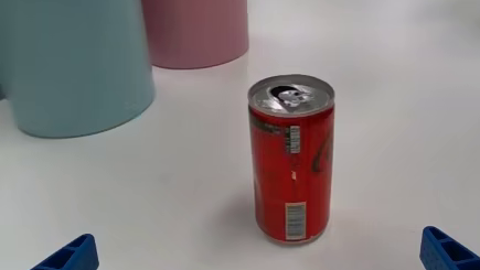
How long is the can, as best you can tell? A rough figure will do.
Answer:
111 millimeters.
Any idea how wide the can is? A rough figure will do.
Answer:
49 millimeters.
What distance is the can from the camera at? A rough figure will do.
Answer:
252 millimeters.
